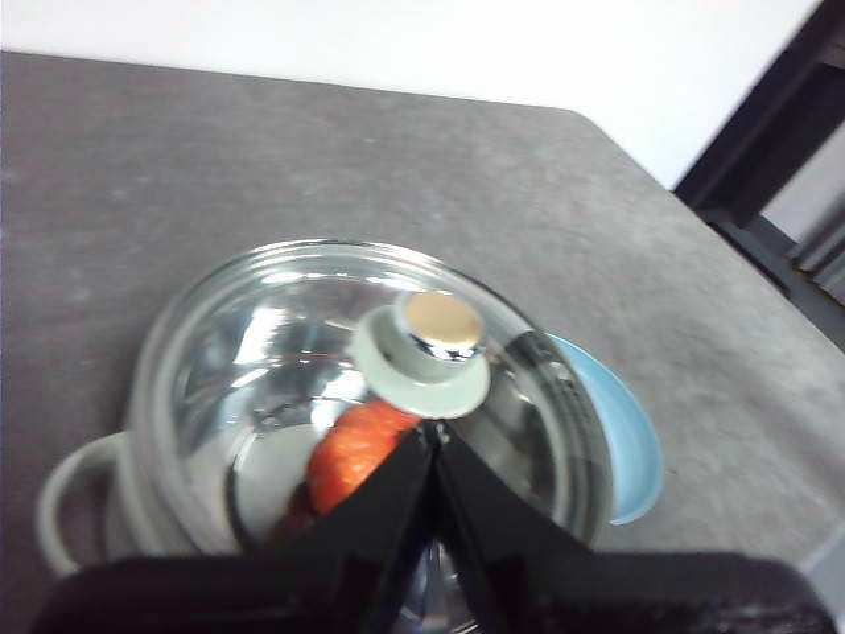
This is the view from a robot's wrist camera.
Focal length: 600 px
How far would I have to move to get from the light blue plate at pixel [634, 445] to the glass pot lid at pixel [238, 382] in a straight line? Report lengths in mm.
367
